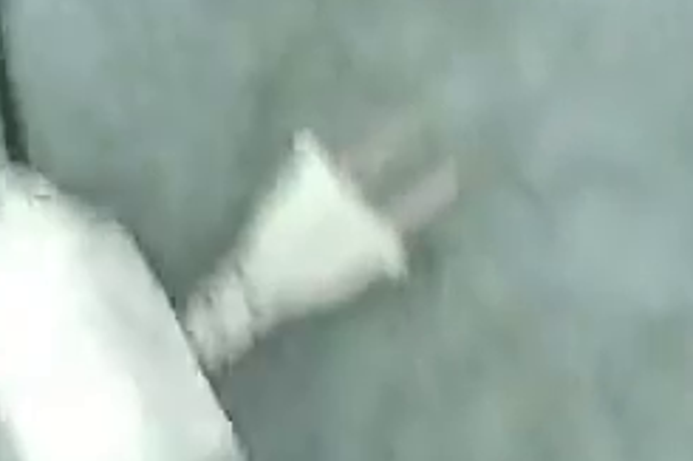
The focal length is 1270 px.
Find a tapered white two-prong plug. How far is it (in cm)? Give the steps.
Location: (335, 222)
Edges: (265, 335), (406, 120)
Apparent size = sqrt((406 - 265)^2 + (335 - 120)^2) = 257 px
Real size ≈ 4.6 cm
Depth = focal length * real size / apparent size = 1270 * 4.6 / 257 = 22.7 cm
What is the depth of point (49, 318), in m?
0.191
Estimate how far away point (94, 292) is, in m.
0.192
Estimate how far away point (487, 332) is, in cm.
21.7
